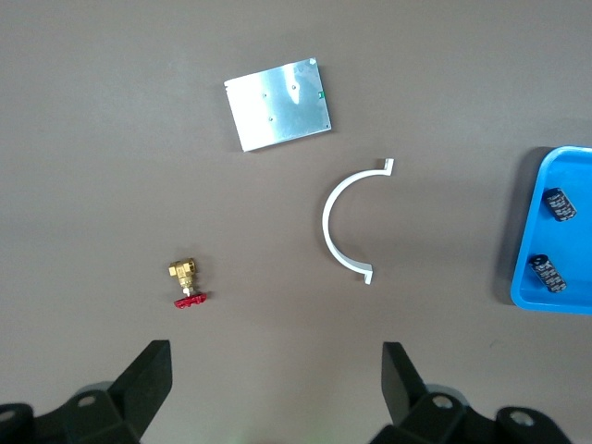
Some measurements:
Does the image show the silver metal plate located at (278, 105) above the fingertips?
Yes.
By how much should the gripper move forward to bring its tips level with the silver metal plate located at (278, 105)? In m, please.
0.355 m in the pointing direction.
